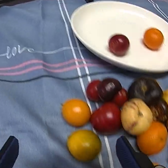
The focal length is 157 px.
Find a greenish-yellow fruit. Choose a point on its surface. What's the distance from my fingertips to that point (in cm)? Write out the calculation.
Where the fingertips would meet: pixel (66, 136), depth ~ 13.1 cm
Greenish-yellow fruit: pixel (84, 145), depth ~ 16.7 cm
Forward = object depth - fingertip depth = 16.7 - 13.1 = 3.6 cm
Right of the fingertips ~ 2.0 cm
Down from the fingertips ~ 2.0 cm
Straight-line distance = sqrt(forward**2 + right**2 + down**2) = sqrt(3.6**2 + 2.0**2 + 2.0**2) = 4.6 cm
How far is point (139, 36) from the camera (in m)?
0.31
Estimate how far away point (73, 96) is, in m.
0.24
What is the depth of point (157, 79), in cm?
24.8
